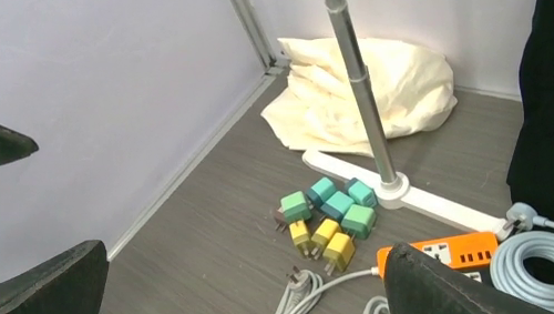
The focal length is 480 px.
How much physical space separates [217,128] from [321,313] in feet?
1.761

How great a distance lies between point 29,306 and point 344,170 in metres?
0.760

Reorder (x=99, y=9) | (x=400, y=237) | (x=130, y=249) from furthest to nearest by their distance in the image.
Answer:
(x=130, y=249)
(x=99, y=9)
(x=400, y=237)

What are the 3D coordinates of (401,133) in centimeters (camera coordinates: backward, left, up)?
(-84.8, -21.5, 3.9)

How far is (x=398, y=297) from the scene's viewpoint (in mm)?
133

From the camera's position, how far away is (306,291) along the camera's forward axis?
718 millimetres

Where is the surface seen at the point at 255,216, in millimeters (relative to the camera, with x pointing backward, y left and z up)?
(-870, 40, -110)

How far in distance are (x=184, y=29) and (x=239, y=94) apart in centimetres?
22.8

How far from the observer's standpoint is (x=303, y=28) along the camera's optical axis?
107.2 cm

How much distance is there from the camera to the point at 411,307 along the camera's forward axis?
122 mm

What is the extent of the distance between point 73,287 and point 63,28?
836 millimetres

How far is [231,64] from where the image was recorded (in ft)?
3.771

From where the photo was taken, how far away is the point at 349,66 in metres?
0.592

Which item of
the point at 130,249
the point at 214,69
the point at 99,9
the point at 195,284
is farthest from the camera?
the point at 214,69

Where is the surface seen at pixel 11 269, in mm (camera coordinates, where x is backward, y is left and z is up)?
(-875, 507, -213)

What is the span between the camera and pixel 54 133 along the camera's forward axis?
876 mm

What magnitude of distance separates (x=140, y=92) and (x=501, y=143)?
2.232 feet

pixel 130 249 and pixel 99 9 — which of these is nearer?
pixel 99 9

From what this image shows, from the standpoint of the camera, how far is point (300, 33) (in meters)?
1.093

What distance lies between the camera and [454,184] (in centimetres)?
75.6

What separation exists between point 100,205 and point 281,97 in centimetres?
44.8

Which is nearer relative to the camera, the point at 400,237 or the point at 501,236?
the point at 501,236
